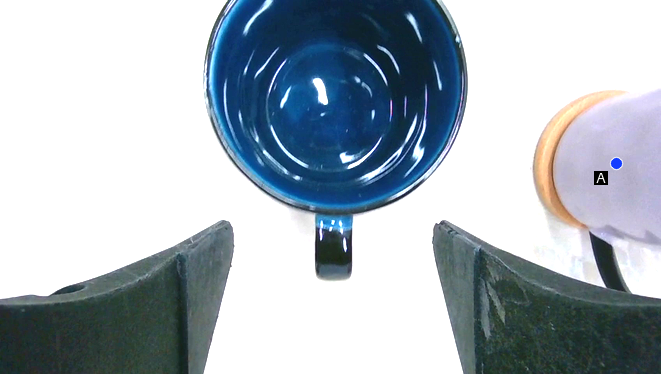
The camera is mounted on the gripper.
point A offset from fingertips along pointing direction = 3.1 cm.
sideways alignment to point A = Right 13.7 cm.
